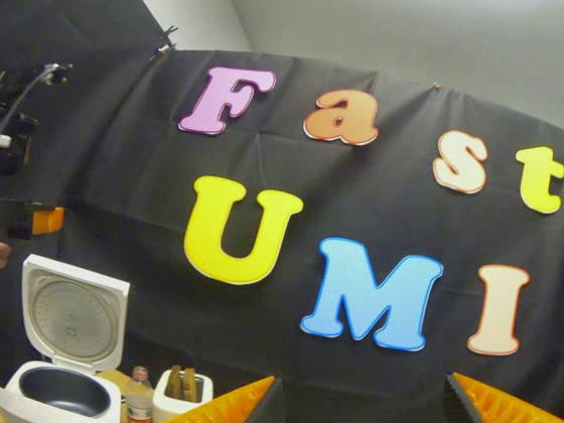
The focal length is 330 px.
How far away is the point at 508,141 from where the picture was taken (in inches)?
36.23

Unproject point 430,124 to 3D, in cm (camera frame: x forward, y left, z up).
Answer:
(97.1, -47.8, 34.7)

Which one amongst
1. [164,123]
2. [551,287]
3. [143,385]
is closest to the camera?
[143,385]

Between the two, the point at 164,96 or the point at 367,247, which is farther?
the point at 164,96

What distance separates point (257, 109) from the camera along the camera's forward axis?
39.58 inches

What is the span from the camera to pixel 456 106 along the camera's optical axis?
99.5 centimetres

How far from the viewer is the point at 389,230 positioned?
860 millimetres

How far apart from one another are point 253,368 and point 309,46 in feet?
9.356

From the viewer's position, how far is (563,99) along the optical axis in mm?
1903

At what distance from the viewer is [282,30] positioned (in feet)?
8.084

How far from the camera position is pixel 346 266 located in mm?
840

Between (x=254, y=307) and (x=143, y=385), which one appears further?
(x=254, y=307)

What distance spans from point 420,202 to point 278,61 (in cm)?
76.2

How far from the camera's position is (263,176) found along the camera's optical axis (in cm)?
93.6

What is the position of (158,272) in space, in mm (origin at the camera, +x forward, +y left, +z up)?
(872, 364, -184)

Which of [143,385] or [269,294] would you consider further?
[269,294]

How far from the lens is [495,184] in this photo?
0.867 m

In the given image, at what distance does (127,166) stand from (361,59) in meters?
2.431

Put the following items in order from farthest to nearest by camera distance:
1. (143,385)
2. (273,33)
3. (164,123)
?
(273,33) > (164,123) > (143,385)

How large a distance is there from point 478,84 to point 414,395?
2.849m

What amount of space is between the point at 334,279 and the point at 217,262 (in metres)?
0.325

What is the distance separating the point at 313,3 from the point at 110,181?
217.2 centimetres

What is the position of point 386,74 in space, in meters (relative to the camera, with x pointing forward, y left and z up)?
(1.048, -0.345, 0.585)
